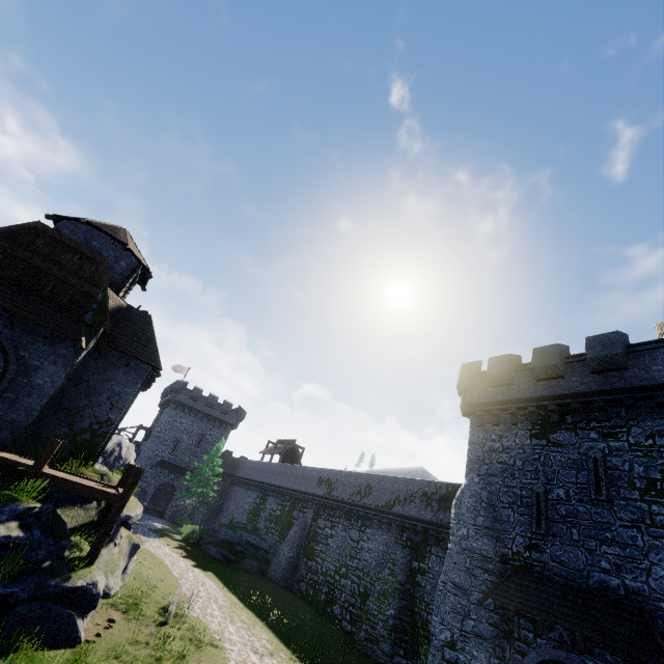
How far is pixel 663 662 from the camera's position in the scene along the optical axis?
9.72 m

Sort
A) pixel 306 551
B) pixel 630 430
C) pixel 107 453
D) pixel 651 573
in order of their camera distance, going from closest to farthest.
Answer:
pixel 651 573 < pixel 630 430 < pixel 107 453 < pixel 306 551

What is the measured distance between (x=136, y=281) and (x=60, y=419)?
1096cm

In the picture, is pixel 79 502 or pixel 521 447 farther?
pixel 521 447

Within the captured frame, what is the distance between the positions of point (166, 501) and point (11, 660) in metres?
49.9

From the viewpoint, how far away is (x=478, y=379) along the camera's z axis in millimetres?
20641

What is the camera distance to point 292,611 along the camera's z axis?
2208cm

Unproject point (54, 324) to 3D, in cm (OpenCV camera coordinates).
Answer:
(-1187, -33, 1420)

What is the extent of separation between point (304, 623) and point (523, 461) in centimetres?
1641

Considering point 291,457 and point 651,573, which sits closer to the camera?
point 651,573

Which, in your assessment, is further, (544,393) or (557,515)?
(544,393)

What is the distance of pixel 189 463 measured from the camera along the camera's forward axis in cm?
4759

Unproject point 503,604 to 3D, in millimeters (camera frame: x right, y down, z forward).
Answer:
(7362, 11677, 14234)

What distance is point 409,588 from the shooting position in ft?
69.0

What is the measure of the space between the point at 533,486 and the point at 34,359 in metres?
22.9

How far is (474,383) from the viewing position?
20719 mm

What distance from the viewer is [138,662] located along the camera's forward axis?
1046 cm

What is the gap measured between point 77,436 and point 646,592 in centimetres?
2418

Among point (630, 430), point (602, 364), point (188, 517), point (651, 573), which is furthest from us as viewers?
point (188, 517)

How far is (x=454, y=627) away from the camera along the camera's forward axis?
14297 millimetres

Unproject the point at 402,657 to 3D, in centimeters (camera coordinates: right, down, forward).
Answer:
(401, 1863, 1902)

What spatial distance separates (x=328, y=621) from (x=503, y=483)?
16.4m

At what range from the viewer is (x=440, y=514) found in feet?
70.4
